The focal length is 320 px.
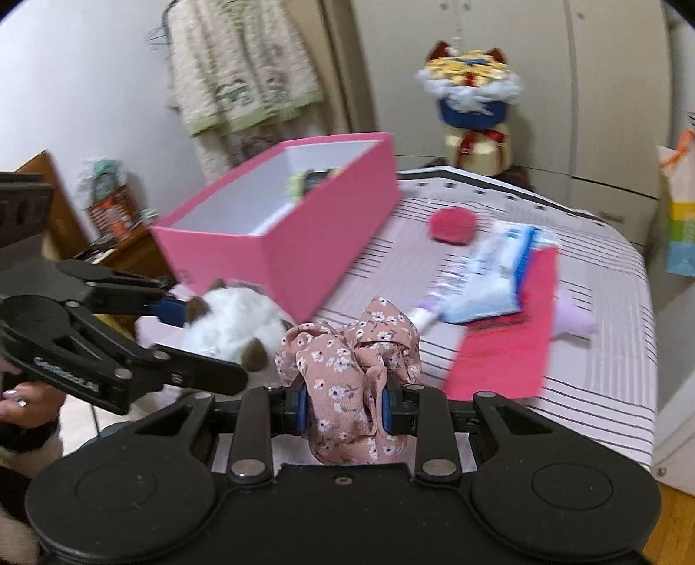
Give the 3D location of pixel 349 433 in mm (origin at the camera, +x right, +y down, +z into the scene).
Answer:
(2, 45, 105)

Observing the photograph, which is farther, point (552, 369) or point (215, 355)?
point (552, 369)

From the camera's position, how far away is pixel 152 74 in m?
1.081

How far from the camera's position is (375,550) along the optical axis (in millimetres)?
38

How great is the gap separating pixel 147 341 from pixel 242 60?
104.2 centimetres

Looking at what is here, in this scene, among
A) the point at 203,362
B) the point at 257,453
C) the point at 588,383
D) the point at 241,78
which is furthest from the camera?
the point at 241,78

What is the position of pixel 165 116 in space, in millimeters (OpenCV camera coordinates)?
(-896, -936, 1250)

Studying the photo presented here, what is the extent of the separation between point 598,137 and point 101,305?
3.814ft

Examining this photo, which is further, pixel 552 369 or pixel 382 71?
pixel 382 71

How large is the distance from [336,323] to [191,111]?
980 millimetres

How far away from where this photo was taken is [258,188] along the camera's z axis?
0.480m

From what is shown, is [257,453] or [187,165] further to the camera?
[187,165]

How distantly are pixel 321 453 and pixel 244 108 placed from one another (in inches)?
45.94

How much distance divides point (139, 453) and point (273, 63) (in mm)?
1328

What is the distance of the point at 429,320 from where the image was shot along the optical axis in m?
0.290

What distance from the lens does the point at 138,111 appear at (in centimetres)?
112.6

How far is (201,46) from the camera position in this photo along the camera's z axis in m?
0.746

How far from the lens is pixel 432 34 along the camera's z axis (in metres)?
0.719

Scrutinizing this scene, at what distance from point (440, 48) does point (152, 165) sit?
1382mm

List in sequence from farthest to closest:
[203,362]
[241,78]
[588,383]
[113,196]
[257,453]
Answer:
[113,196], [241,78], [588,383], [203,362], [257,453]

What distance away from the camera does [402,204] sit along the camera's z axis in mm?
468

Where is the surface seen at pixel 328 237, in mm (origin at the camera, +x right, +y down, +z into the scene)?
(-15, -65, 325)

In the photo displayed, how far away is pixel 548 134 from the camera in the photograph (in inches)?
29.68
